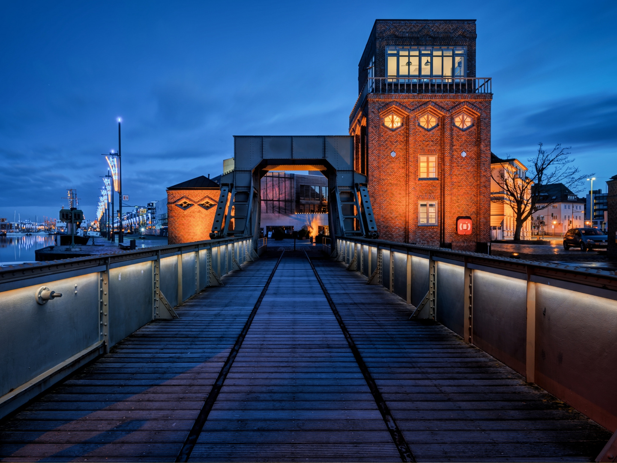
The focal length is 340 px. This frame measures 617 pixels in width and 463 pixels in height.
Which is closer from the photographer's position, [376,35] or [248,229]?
[248,229]

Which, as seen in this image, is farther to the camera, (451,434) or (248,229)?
(248,229)

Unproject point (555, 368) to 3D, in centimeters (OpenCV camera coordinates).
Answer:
(239, 133, 337)

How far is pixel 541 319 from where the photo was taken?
138 inches

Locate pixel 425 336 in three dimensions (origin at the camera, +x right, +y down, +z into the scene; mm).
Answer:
(1847, 1659, 5407)

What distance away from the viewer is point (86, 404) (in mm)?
3150

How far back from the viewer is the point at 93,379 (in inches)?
145

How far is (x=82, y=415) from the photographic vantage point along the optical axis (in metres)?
2.98

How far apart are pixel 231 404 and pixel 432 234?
22.3 m

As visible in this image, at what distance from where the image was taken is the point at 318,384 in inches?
146

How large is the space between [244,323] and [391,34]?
24.8 m

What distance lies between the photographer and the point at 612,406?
9.11 feet

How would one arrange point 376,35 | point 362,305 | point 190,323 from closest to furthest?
point 190,323
point 362,305
point 376,35

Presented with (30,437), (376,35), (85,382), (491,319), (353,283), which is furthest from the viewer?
(376,35)

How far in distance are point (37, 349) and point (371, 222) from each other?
58.8 ft

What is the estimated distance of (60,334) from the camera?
3.52 m

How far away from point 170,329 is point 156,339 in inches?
21.1

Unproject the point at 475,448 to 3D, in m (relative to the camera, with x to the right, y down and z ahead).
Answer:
(1.30, 1.69, 2.68)

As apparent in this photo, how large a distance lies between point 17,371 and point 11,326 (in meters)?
0.44

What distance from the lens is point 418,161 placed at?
76.5 ft

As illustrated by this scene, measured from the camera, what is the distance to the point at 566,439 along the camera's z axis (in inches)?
109

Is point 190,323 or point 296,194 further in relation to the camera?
point 296,194

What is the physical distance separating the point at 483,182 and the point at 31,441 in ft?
84.3
